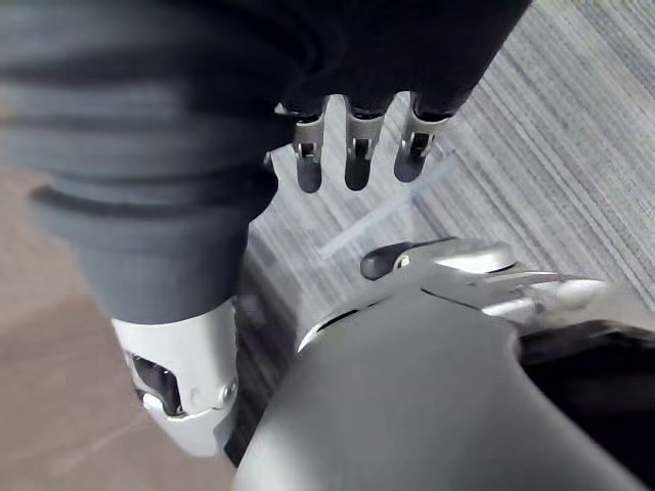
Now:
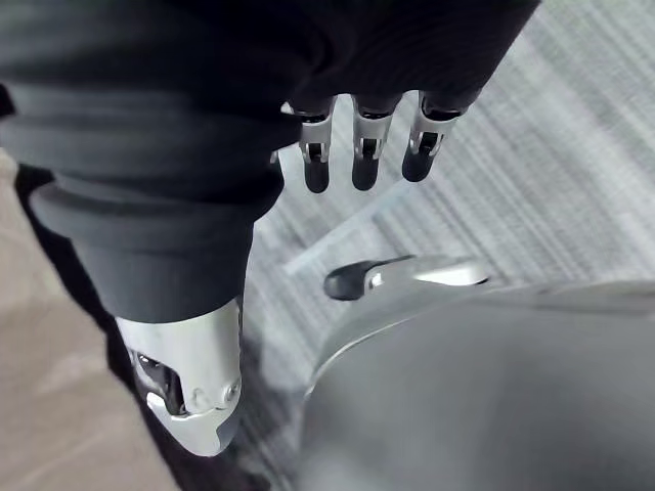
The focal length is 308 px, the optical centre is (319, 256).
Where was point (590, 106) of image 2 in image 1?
[641, 83]
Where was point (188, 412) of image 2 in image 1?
on the gripper
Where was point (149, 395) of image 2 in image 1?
on the gripper
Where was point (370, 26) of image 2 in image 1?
on the gripper
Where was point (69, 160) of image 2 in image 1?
on the gripper
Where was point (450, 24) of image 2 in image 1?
on the gripper
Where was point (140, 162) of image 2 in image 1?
on the gripper
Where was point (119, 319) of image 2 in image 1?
on the gripper
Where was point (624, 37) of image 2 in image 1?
out of view
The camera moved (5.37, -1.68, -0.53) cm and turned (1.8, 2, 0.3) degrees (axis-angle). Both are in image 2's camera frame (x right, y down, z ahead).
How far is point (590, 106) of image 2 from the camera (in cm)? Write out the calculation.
Same point in image 1: (641, 83)
Lens distortion: too large to triangulate
Depth ≈ 58.8 cm
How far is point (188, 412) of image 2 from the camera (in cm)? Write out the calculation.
Same point in image 1: it moves with the camera, so can't triangulate
Depth ≈ 9.2 cm
